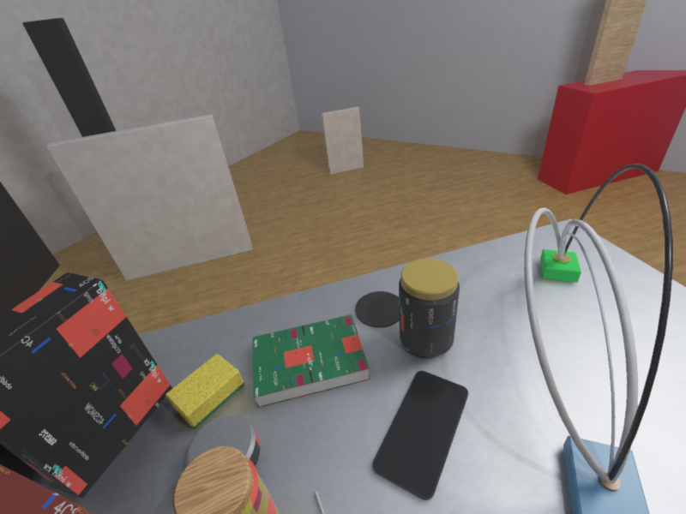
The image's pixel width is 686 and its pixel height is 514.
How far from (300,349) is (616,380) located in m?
0.452

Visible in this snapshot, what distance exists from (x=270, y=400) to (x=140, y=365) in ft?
0.616

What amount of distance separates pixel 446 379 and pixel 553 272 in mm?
309

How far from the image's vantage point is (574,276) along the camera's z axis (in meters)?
0.658

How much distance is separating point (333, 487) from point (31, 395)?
346 millimetres

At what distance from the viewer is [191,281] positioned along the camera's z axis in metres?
2.217

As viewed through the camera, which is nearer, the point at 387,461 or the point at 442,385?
the point at 387,461

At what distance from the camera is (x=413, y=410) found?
0.491m

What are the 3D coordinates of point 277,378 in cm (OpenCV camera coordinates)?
(-9.6, 17.8, 53.5)

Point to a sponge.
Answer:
(205, 391)

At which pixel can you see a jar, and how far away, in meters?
(428,307), 0.499 meters

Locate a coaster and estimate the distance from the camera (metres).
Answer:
(378,309), 0.658 metres

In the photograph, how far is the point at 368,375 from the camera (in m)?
0.543

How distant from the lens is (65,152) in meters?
1.821

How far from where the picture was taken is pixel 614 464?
368mm

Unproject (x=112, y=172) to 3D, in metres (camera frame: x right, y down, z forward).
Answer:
(-1.221, -0.448, 1.930)

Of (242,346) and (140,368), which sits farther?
(242,346)

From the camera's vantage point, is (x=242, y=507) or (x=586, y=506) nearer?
(x=242, y=507)

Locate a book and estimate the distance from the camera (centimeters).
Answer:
(307,361), 55.4 centimeters

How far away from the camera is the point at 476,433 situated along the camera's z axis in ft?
1.532

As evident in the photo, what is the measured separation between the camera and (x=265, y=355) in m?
0.572
